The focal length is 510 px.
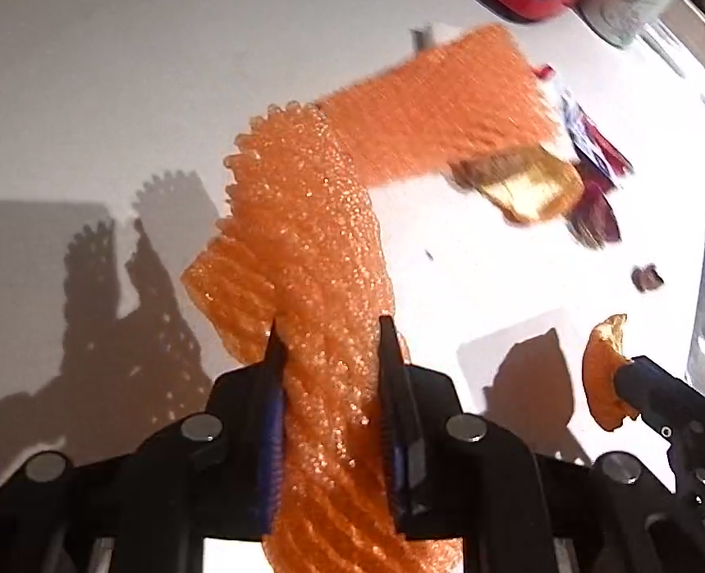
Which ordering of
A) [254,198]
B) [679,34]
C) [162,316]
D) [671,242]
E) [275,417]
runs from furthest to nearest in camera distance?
[679,34] → [671,242] → [162,316] → [254,198] → [275,417]

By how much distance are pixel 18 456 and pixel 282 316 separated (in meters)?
0.154

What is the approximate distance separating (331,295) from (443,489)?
5.2 centimetres

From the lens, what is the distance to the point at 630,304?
1.091 feet

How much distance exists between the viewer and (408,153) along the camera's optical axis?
25.6 cm

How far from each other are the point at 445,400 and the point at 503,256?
0.223m

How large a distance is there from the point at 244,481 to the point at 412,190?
24.3cm

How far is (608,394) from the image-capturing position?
22.1 cm

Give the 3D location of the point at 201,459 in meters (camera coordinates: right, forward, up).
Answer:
(-0.024, 0.075, -0.028)

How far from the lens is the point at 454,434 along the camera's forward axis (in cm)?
8.2

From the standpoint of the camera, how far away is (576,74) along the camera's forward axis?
16.81 inches

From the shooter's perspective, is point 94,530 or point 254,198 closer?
point 94,530

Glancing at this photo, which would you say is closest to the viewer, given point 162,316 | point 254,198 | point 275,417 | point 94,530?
point 94,530

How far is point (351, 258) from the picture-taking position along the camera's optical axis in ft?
0.397

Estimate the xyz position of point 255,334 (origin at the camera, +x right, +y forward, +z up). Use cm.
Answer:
(-2.2, 11.6, -1.1)

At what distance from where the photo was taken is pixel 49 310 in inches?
7.81

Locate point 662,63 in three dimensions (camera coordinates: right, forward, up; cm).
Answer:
(42.2, 53.6, 27.9)

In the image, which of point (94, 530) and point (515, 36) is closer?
point (94, 530)

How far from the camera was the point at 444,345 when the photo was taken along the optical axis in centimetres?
26.6

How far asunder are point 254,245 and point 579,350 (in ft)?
0.821

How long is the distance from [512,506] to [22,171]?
25.5 cm

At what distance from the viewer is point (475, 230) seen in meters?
0.302

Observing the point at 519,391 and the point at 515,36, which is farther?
the point at 515,36
